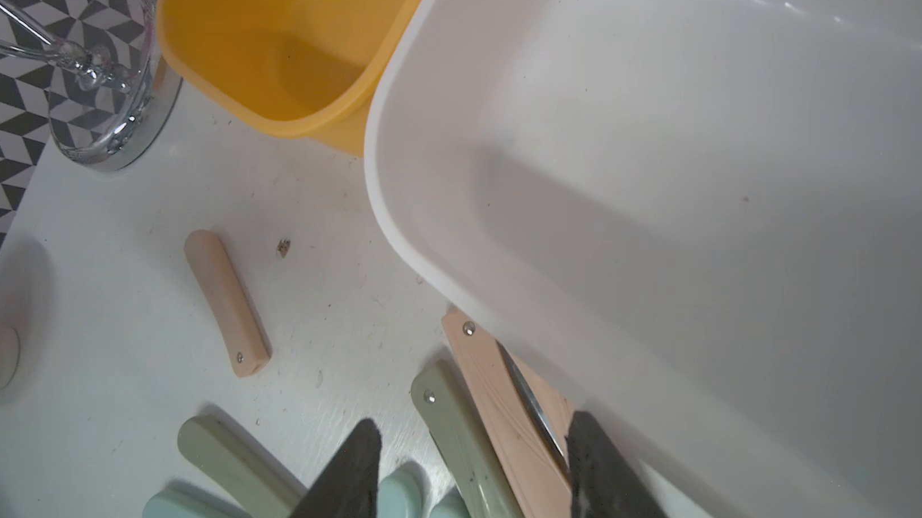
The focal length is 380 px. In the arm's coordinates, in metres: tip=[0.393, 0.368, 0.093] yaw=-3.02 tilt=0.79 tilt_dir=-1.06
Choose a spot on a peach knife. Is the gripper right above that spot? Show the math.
Peach knife: at (502, 380)
Where the gripper would land: (507, 390)
Error right in the picture ~ -0.003 m
Error up in the picture ~ 0.003 m
Picture right, in the arm's axes = (cos(yaw), sin(yaw)) = (cos(-3.02), sin(-3.02)) = (-0.993, -0.121)
Picture up, in the arm's axes = (-sin(yaw), cos(yaw)) = (0.121, -0.993)
Move = error right * picture right + error up * picture up = -0.003 * (-0.993, -0.121) + 0.003 * (0.121, -0.993) = (0.003, -0.003) m
Target = tip + move = (0.393, 0.368) + (0.003, -0.003) = (0.396, 0.365) m
Length of the move = sqrt(0.003**2 + (-0.003)**2) = 0.004 m
Lined up (within 0.02 m)? 0.004 < 0.02, so yes
